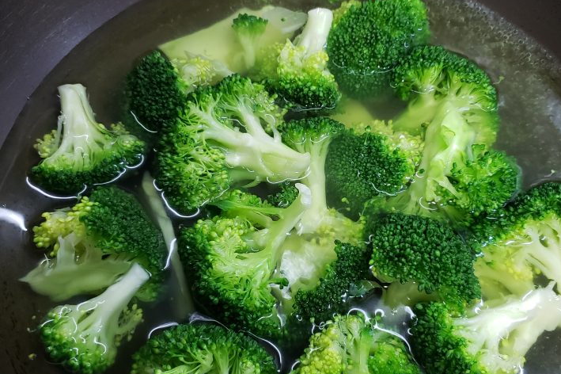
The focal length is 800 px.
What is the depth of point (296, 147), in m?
0.29
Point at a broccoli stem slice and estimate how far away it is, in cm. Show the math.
Pixel: (169, 242)
Edge pixels: (146, 171), (188, 315)
Size in pixels = sqrt((188 - 146)^2 + (315 - 171)^2) = 150 px
True size ≈ 5.3 cm
Distance from the camera = focal length * true size / size in pixels = 800 * 5.3 / 150 = 28.3 cm
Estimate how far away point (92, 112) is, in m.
0.30
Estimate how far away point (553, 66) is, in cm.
31.2
